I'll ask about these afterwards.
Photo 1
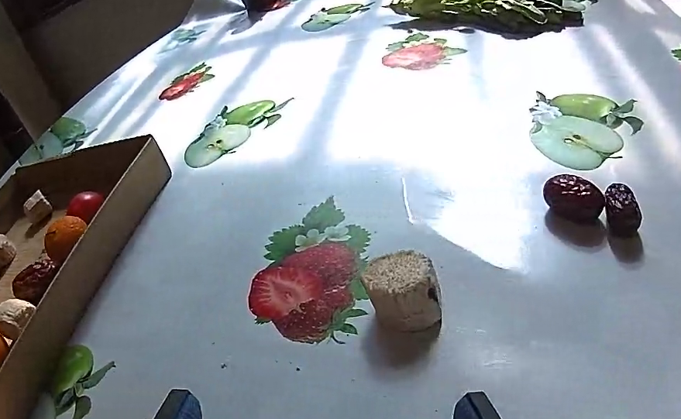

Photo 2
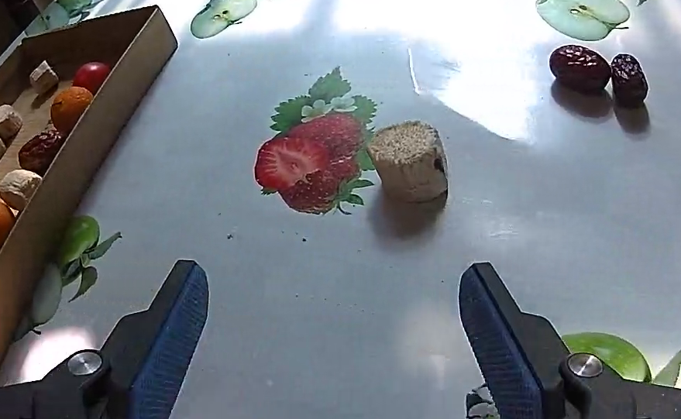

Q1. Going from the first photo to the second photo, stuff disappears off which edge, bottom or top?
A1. Top

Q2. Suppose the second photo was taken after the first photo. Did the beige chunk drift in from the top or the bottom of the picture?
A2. The bottom

